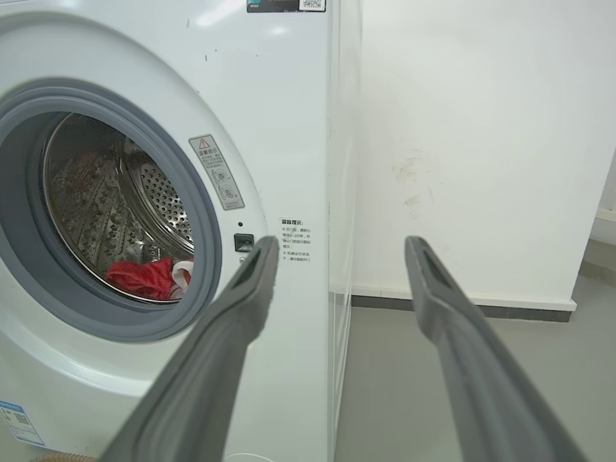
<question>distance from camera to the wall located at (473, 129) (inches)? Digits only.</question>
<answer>31.1</answer>
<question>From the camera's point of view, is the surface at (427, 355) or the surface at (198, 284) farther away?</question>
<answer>surface at (427, 355)</answer>
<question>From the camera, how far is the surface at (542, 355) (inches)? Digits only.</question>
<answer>31.1</answer>
